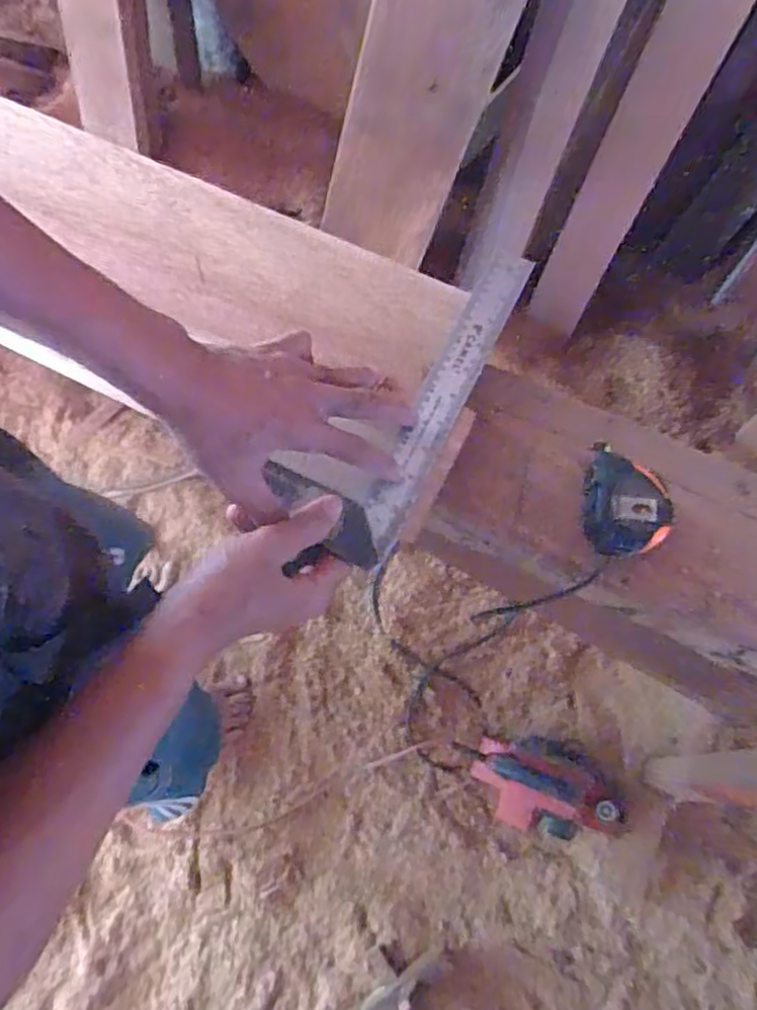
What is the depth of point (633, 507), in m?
0.525
